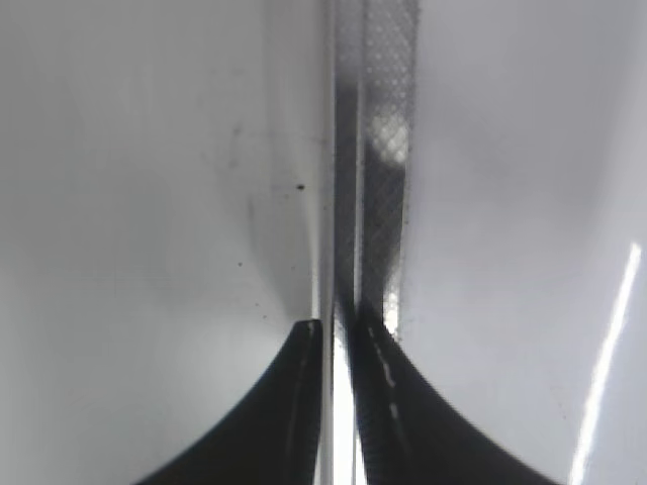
Find the distance between the point at (522,364) and the camera. [metres] Digits only.
0.128

farther from camera: the point at (148,435) or the point at (607,172)?
point at (148,435)

between the point at (301,464) and the point at (251,338) which is further from camera
point at (251,338)

What's the depth of the point at (521,402) in this frame (metres)? Digits only.
0.133

Guess how far the point at (646,166) is from the lens. [metres] Digits only.
0.114

